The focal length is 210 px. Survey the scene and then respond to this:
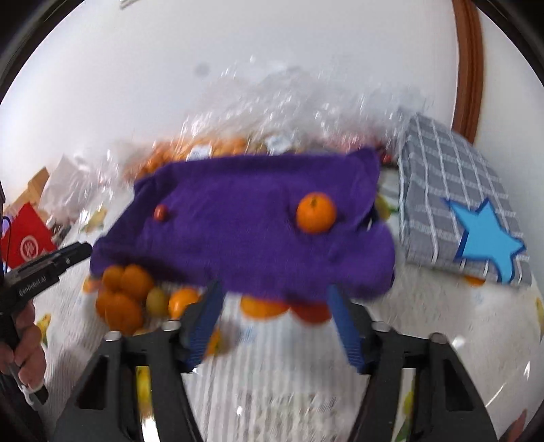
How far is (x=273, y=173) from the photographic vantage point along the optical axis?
31.7 centimetres

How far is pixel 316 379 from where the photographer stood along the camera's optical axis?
5.07 inches

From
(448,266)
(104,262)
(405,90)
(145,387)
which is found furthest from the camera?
(405,90)

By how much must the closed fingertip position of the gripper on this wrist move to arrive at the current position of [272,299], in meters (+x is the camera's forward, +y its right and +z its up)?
(0.049, -0.004, -0.024)

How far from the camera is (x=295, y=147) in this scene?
1.110 ft

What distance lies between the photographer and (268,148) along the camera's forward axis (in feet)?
1.109

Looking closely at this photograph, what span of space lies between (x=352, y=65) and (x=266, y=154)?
302 mm

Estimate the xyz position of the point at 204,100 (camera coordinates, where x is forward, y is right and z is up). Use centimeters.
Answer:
(36.1, -15.1, 27.5)

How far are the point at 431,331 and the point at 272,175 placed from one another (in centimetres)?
29.4

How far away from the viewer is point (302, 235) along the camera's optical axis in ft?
0.734

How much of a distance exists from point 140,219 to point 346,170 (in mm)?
312

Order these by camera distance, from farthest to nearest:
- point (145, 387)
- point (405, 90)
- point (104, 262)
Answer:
point (405, 90) → point (104, 262) → point (145, 387)

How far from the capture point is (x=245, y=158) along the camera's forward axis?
1.042 ft

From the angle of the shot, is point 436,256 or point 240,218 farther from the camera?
point 240,218

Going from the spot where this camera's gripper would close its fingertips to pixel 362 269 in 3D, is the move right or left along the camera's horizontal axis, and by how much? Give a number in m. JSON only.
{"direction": "right", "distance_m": 0.067}

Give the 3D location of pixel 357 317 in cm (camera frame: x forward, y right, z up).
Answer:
(7.9, 3.5, -3.7)

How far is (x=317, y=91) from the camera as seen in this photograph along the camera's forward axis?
308 mm

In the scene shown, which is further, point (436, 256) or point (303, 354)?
point (436, 256)

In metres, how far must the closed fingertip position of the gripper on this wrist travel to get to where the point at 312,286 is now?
0.044

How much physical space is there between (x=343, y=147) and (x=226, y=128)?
23.2cm

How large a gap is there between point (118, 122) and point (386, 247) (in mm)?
678

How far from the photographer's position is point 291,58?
33.0cm

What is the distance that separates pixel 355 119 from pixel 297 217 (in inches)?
8.29

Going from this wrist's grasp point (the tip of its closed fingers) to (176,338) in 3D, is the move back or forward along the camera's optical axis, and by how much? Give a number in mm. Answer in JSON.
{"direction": "back", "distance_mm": 59}

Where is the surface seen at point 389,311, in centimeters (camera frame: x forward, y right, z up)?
(15.9, 10.3, -7.2)

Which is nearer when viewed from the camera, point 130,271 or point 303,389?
point 303,389

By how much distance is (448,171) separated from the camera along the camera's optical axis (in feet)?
0.790
